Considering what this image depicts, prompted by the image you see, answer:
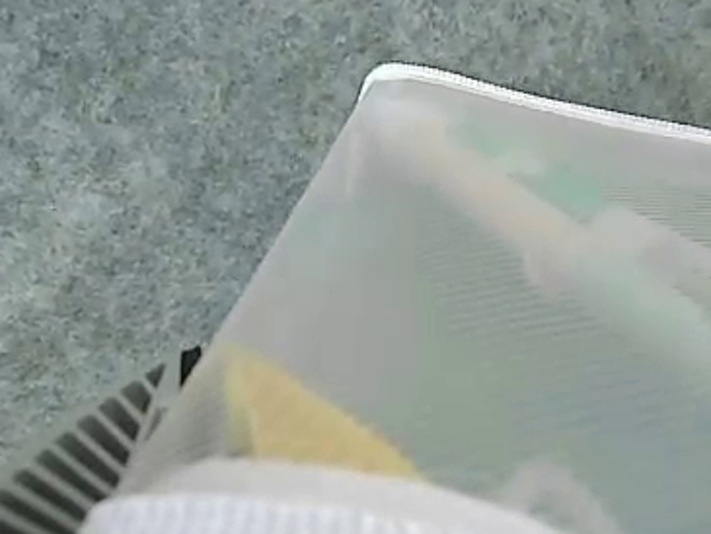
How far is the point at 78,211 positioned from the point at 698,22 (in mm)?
171

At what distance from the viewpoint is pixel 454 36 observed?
234 mm

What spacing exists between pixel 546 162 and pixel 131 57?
10.5cm

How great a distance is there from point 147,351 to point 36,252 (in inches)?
1.63

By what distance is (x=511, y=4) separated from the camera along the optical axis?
234 mm

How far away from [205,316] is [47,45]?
83 mm

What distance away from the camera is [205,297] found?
24.1 cm

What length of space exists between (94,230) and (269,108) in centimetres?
5.7

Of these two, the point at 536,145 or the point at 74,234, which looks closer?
the point at 536,145

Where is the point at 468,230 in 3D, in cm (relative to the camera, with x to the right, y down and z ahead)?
(2.3, -0.8, 18.8)

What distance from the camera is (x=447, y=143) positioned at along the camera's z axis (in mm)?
182

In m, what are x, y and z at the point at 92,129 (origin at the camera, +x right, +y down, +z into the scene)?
(-0.068, -0.036, 0.221)

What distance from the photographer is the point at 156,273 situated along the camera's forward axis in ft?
0.77

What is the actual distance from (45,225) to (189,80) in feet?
0.18

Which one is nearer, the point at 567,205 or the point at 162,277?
the point at 567,205

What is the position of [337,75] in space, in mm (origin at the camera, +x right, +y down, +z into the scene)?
(-4, -50, 230)

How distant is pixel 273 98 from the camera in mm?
229

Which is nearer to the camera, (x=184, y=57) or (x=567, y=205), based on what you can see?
(x=567, y=205)

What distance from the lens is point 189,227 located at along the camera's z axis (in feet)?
0.77

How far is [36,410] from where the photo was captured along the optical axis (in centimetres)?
23.8

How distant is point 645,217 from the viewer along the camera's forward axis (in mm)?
196
